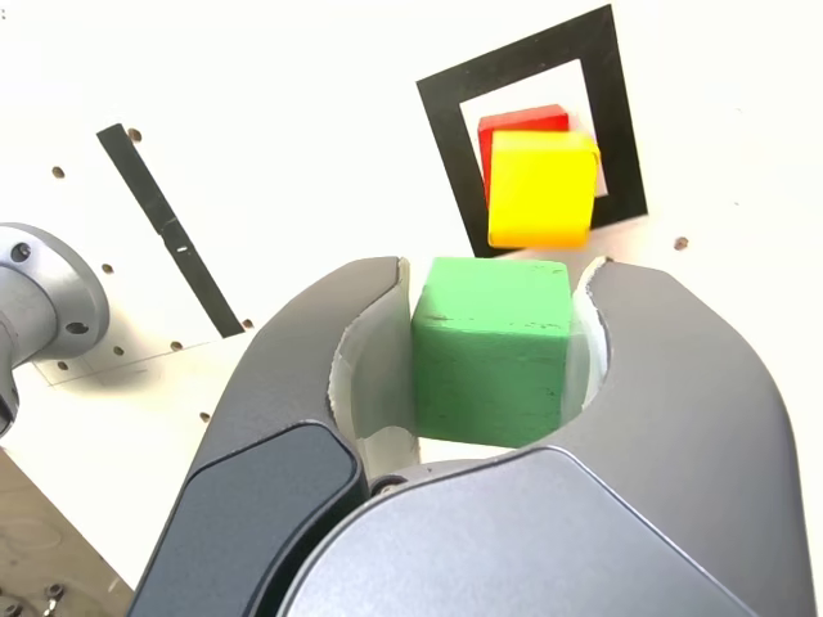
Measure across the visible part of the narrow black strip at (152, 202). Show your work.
Actual size ≈ 14.9 cm
Edges: (108, 128), (231, 334)
Size in the image = √((231 - 108)² + (334 - 128)²) = 240 px
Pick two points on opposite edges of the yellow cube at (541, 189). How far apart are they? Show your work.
Actual size ≈ 3.9 cm
Edges: (492, 188), (595, 192)
Size in the image = √((595 - 492)² + (192 - 188)²) = 103 px
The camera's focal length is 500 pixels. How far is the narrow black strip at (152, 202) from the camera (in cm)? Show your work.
Depth = focal length × actual size / size in the image = 500 × 14.9 / 240 = 31.0 cm
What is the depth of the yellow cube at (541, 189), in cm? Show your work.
Depth = focal length × actual size / size in the image = 500 × 3.9 / 103 = 18.9 cm
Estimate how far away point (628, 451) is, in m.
0.061
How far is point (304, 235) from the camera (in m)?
0.311
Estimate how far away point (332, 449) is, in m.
0.070
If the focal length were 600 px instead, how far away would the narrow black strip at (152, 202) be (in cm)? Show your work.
Depth = focal length × actual size / size in the image = 600 × 14.9 / 240 = 37.2 cm
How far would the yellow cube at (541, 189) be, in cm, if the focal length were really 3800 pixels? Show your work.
Depth = focal length × actual size / size in the image = 3800 × 3.9 / 103 = 143.9 cm
